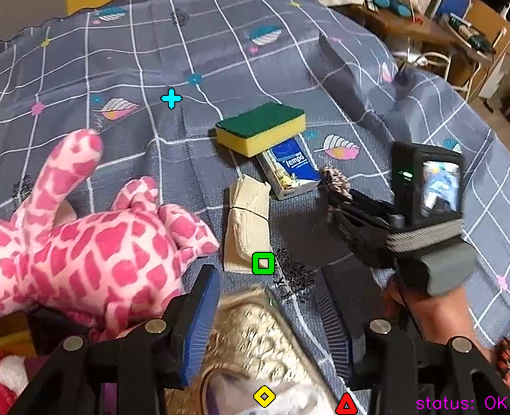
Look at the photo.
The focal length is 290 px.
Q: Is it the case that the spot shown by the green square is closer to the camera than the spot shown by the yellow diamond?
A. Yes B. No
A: B.
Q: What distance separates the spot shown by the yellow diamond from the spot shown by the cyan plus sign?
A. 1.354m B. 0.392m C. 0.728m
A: B.
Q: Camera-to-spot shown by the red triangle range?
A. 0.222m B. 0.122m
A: A.
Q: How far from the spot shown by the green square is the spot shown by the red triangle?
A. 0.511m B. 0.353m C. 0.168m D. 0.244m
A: C.
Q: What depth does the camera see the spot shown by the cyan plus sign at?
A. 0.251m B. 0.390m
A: B.
